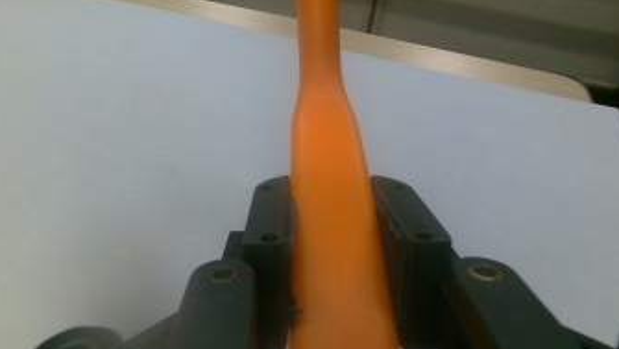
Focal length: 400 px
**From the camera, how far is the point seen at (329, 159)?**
0.112 metres.

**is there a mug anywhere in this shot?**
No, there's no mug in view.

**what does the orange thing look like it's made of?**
Smooth plastic, by the look of it

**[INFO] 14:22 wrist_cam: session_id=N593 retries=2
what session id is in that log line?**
The session id is N593.

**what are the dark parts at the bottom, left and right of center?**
Robot gripper fingers

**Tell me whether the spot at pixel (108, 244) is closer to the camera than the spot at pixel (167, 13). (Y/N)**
Y.

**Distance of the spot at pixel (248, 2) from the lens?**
1.443 metres.

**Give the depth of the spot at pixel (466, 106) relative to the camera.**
0.313 metres.

